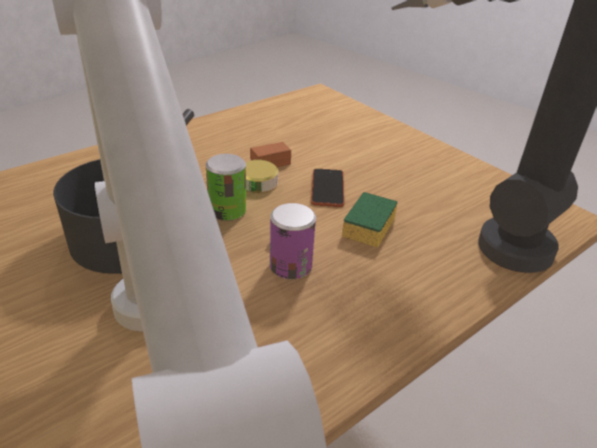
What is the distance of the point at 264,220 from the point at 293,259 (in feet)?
0.614

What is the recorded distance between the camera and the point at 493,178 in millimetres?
1234

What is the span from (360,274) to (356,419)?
0.276 metres

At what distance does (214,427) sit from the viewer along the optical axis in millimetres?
269

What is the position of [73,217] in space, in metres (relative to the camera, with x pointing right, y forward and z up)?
(-0.351, 0.858, 0.011)

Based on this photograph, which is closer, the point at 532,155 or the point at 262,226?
the point at 532,155

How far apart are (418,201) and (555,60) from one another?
40.4 cm

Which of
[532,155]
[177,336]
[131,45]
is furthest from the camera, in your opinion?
[532,155]

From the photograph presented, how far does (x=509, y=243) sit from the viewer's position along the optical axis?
97.6 centimetres

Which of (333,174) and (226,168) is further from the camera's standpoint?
(333,174)

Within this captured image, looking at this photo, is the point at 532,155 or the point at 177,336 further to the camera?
the point at 532,155

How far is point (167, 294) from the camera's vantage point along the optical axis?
31.6 cm

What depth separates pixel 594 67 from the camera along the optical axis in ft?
2.548

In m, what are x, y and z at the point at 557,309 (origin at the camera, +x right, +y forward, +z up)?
(0.953, 2.026, -0.314)

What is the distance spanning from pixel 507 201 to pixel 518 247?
9.6 centimetres

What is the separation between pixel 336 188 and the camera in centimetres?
115.5

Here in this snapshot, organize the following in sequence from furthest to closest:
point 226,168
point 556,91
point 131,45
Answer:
1. point 226,168
2. point 556,91
3. point 131,45

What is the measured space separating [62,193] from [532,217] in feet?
2.593

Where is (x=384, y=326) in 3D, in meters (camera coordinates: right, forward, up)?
(0.133, 0.847, -0.157)

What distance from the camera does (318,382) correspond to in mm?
755

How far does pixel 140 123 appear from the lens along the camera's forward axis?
0.376m

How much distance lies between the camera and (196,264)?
326 mm

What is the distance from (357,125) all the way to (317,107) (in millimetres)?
144
